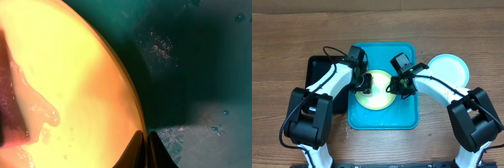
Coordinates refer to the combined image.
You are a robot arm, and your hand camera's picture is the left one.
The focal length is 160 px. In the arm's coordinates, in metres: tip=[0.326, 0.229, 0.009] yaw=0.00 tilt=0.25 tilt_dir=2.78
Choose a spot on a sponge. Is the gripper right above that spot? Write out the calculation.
Sponge: pixel (1, 91)
Where the gripper would land: (149, 127)
Offset right in the picture ≈ -0.119 m
Offset up in the picture ≈ 0.015 m
Picture right, in the arm's axes = (cos(yaw), sin(yaw)) = (cos(0.00), sin(0.00)) = (1.000, 0.000)
Picture up, in the arm's axes = (-sin(yaw), cos(yaw)) = (0.000, 1.000)
Move = offset right × picture right + offset up × picture up = -0.119 × (1.000, 0.000) + 0.015 × (0.000, 1.000) = (-0.119, 0.015) m
New position = tip + move = (0.326, 0.229) + (-0.119, 0.015) = (0.207, 0.244) m
Length of the move = √((-0.119)² + 0.015²) = 0.120 m
Lined up (within 0.02 m)? 0.120 ≥ 0.02, so no
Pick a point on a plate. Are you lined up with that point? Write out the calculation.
Plate: pixel (62, 66)
Where the gripper would land: (149, 127)
Offset right in the picture ≈ -0.060 m
Offset up in the picture ≈ 0.038 m
Picture right, in the arm's axes = (cos(yaw), sin(yaw)) = (cos(0.00), sin(0.00)) = (1.000, 0.000)
Picture up, in the arm's axes = (-sin(yaw), cos(yaw)) = (0.000, 1.000)
Move = offset right × picture right + offset up × picture up = -0.060 × (1.000, 0.000) + 0.038 × (0.000, 1.000) = (-0.060, 0.038) m
New position = tip + move = (0.326, 0.229) + (-0.060, 0.038) = (0.266, 0.267) m
Length of the move = √((-0.060)² + 0.038²) = 0.071 m
Lined up (within 0.02 m)? 0.071 ≥ 0.02, so no
